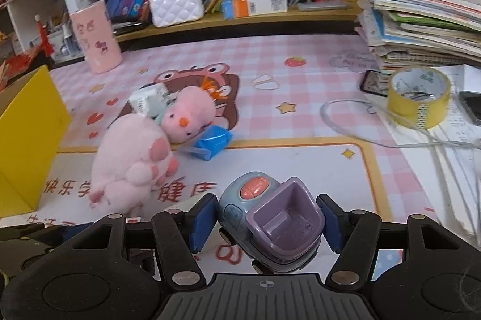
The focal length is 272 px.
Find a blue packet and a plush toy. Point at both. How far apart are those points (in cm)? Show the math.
Blue packet: at (211, 143), depth ≈ 29.0 cm
Plush toy: at (130, 156), depth ≈ 21.5 cm
Gap across the image ≈ 6.0 cm
Depth gap = 29.0 − 21.5 = 7.5 cm
Total distance = √(gap across the image² + depth gap²) = √(6.0² + 7.5²) = 9.6 cm
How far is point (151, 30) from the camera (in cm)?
59.2
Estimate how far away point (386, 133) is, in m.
0.301
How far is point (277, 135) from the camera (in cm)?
31.7
